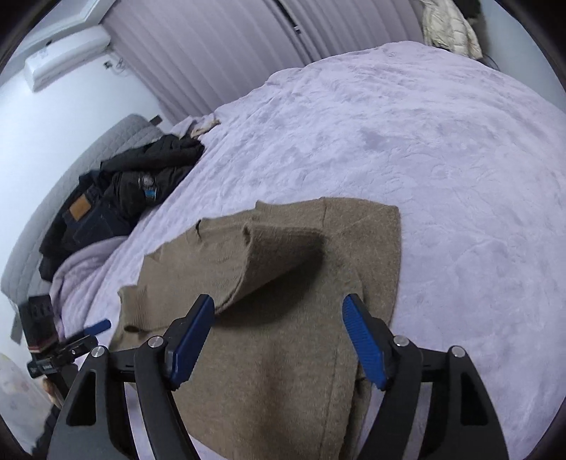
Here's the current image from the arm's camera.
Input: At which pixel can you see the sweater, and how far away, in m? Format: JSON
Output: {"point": [283, 371], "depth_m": 0.15}
